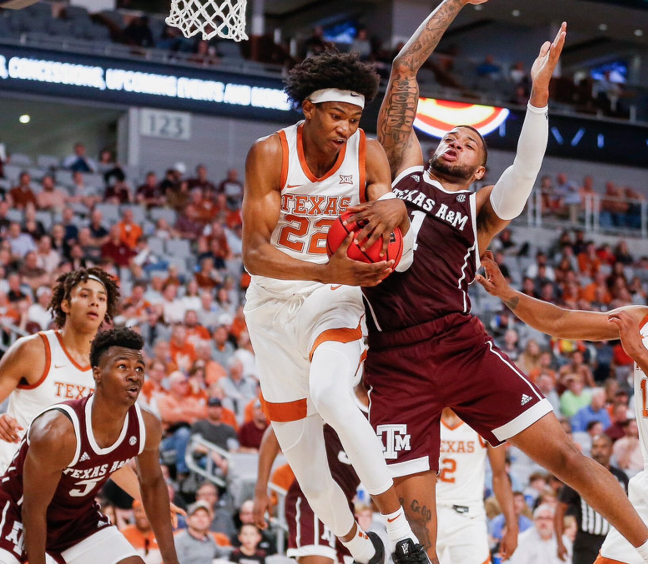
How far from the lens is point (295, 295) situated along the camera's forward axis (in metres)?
5.31

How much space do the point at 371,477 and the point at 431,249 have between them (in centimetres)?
107

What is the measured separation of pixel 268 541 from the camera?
9.77 meters

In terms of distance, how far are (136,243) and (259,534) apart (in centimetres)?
623

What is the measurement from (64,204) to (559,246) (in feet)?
27.9

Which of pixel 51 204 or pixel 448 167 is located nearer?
pixel 448 167

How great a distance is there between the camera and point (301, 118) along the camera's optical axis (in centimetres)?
1899

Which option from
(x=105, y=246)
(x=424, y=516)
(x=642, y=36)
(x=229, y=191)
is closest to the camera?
(x=424, y=516)

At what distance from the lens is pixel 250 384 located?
12255 mm

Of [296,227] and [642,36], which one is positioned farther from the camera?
[642,36]

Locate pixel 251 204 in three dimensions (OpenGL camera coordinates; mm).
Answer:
(-319, 340, -5034)

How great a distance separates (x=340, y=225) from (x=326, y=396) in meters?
0.72

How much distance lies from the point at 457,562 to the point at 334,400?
3483 mm

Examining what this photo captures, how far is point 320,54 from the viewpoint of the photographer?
5.21 metres

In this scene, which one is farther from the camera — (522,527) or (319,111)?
(522,527)

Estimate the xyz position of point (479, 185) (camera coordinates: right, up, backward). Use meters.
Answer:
(2.52, 1.57, -18.42)

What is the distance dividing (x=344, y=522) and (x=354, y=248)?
4.53 ft

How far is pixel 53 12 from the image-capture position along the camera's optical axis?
17632 millimetres

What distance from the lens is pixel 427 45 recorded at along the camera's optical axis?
18.6ft

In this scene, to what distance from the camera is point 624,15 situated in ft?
81.1

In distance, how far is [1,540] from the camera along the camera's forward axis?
5.52 m

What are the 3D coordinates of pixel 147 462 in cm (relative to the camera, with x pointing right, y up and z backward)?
(-89, -91, -580)

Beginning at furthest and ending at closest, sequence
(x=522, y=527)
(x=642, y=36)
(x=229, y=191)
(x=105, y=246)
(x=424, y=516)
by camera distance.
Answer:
1. (x=642, y=36)
2. (x=229, y=191)
3. (x=105, y=246)
4. (x=522, y=527)
5. (x=424, y=516)
